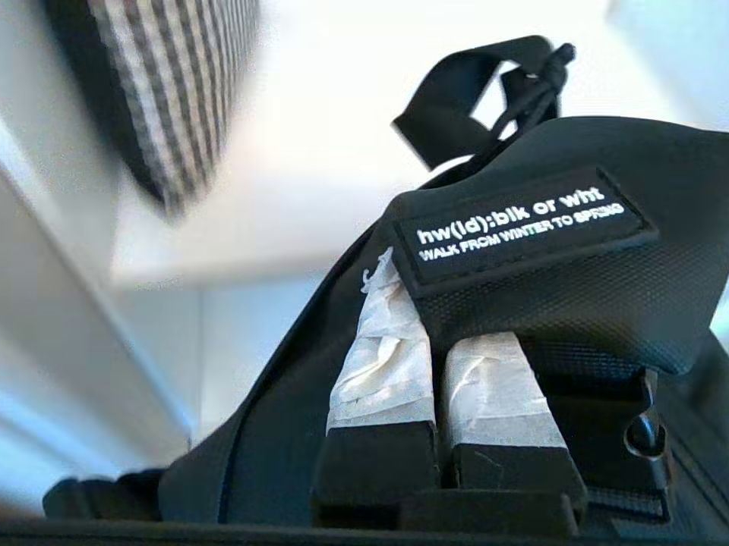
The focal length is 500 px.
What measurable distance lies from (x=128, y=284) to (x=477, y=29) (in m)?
0.699

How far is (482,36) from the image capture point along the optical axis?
2.694ft

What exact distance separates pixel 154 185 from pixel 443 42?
0.577m

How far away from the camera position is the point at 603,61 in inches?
33.68

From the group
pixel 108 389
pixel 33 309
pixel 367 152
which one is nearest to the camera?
pixel 33 309

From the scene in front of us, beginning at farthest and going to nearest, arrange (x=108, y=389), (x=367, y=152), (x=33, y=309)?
(x=367, y=152)
(x=108, y=389)
(x=33, y=309)

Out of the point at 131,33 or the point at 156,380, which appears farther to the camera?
the point at 156,380

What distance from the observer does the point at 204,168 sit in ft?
1.684

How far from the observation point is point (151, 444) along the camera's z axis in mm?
568

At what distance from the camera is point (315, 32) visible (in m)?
0.795

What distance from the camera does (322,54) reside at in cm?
77.3

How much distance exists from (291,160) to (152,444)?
374 mm

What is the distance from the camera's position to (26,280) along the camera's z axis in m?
0.355

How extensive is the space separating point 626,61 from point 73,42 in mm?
861

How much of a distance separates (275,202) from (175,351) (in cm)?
23.1

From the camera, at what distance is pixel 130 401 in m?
0.520

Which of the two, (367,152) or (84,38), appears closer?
(84,38)

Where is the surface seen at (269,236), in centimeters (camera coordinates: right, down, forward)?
(-10.0, -3.8, 52.7)

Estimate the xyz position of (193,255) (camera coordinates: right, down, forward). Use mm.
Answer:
(-173, -18, 502)

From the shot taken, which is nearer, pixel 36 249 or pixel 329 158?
pixel 36 249

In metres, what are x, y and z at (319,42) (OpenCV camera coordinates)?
(-0.072, -0.372, 0.796)

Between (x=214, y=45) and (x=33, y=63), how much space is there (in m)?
0.168

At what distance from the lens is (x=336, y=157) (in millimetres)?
619
